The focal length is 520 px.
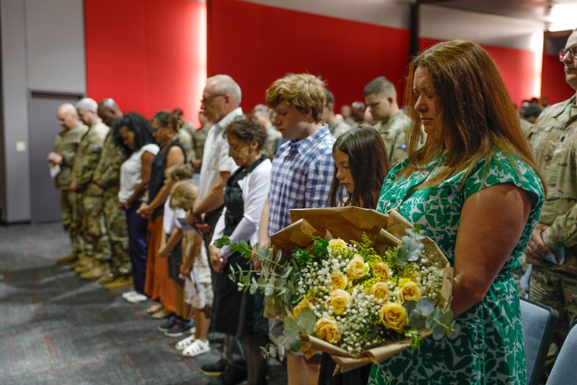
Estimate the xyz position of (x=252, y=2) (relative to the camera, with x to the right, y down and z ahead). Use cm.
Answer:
(-59, -311, 852)

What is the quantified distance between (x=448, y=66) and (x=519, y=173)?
279 mm

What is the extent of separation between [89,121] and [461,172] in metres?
4.91

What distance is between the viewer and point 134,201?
439 cm

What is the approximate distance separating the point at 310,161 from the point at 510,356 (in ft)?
3.97

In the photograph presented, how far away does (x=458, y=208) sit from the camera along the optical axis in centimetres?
115

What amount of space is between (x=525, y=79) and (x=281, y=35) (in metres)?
3.95

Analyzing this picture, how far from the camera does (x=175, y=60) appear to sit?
29.2ft

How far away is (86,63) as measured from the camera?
8.17 m

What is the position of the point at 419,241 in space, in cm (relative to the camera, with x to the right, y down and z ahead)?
(25, 10, 101)

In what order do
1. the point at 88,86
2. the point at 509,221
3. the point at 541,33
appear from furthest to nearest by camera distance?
the point at 88,86
the point at 541,33
the point at 509,221

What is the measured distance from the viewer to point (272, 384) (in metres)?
2.89

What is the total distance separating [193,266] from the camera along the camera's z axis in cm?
329

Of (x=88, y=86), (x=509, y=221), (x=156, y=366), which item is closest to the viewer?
(x=509, y=221)

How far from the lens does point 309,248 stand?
117 centimetres

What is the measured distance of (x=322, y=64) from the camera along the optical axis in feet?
31.4

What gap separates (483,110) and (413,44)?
32.9 ft

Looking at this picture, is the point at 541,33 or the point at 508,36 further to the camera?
the point at 508,36

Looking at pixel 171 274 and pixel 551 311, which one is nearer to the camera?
pixel 551 311

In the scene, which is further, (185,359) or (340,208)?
(185,359)

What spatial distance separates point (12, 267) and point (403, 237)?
556 cm

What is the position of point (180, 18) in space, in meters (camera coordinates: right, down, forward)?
(-1.83, -2.94, 8.84)

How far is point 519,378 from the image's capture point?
1.22 metres
